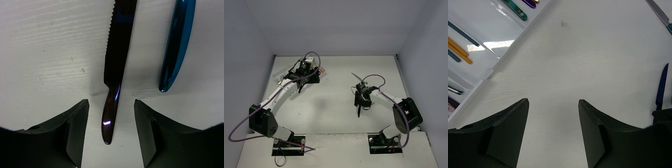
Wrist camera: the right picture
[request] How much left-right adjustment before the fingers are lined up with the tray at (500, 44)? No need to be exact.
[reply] left: 4 inches
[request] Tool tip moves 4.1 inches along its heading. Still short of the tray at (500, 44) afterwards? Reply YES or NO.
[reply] YES
